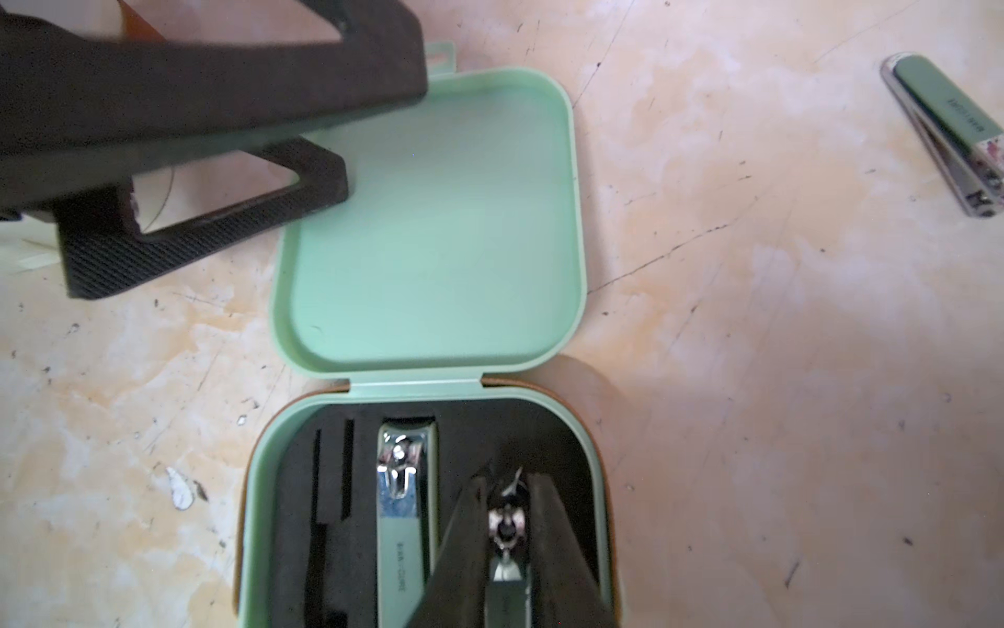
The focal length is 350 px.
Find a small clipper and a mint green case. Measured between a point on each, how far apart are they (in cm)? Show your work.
Small clipper: at (406, 452), depth ~ 11.1 cm
Mint green case: at (430, 286), depth ~ 13.0 cm
Difference across the image ~ 5.0 cm
Depth difference = 13.0 - 11.1 = 1.9 cm
Straight-line distance = sqrt(difference across the image**2 + depth difference**2) = sqrt(5.0**2 + 1.9**2) = 5.3 cm
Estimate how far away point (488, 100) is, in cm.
14.3
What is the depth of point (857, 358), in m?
0.111
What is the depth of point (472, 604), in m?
0.067
